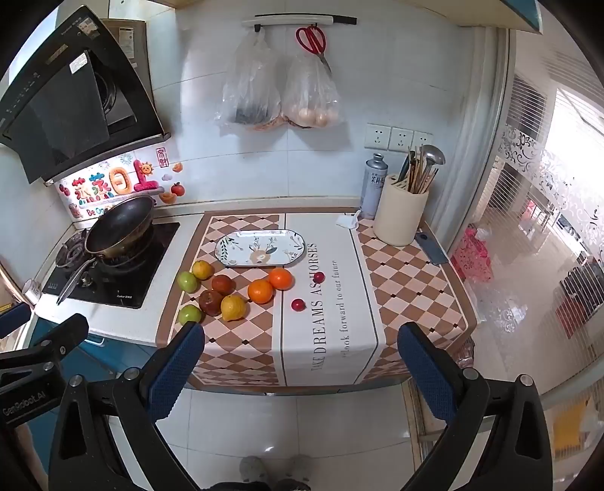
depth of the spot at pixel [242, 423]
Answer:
37.1 in
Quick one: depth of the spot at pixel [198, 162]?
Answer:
28.9 in
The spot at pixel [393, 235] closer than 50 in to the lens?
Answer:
Yes
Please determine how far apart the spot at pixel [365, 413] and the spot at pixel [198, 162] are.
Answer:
54.2 in
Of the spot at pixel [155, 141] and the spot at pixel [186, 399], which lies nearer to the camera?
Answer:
The spot at pixel [155, 141]
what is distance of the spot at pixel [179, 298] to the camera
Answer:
22.9 in
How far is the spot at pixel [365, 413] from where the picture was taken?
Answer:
38.7 in
